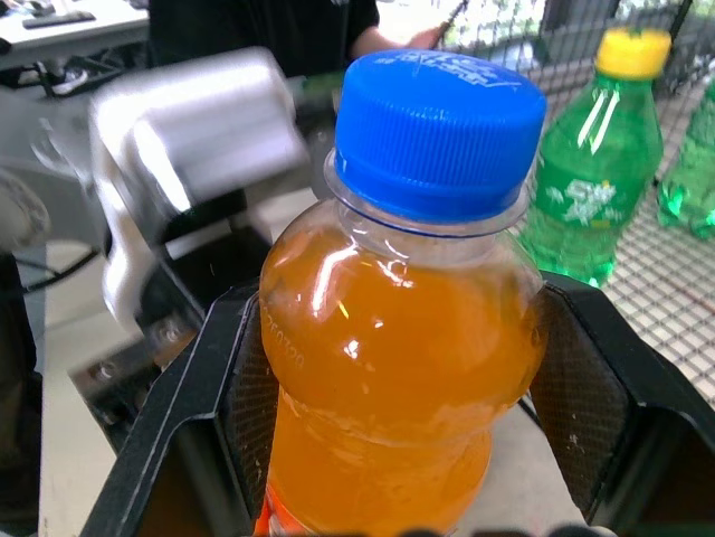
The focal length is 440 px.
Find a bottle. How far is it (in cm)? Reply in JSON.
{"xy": [403, 338], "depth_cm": 6.8}
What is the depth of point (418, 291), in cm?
6.8
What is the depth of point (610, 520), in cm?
6.7
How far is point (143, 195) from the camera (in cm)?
9.3
